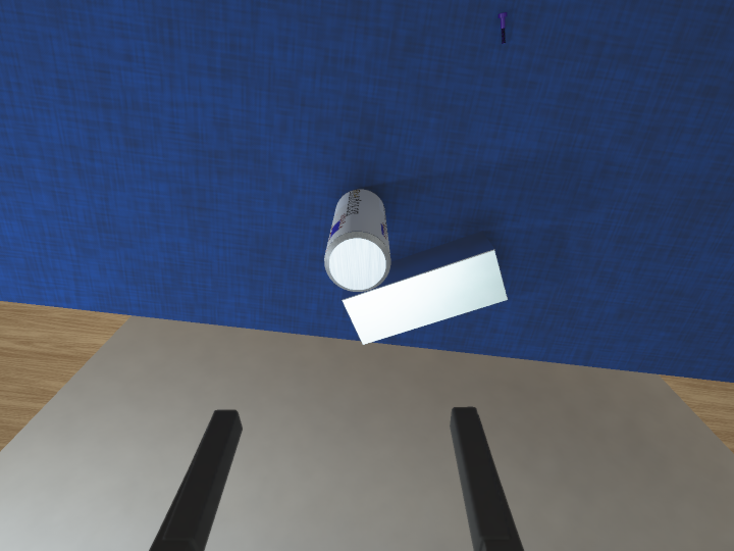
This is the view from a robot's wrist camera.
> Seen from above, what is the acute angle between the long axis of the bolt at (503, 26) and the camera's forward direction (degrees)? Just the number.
11
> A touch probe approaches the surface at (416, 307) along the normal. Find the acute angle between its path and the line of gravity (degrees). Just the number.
0
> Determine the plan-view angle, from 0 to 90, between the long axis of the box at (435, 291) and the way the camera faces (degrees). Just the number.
69
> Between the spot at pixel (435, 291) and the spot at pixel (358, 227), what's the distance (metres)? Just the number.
0.139
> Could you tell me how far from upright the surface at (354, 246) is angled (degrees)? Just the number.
90
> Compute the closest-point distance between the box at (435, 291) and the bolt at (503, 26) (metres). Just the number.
0.179
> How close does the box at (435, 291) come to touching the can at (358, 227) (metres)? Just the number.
0.040
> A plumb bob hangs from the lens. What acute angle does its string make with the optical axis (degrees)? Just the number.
26
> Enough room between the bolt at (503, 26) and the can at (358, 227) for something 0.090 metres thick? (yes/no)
Yes.
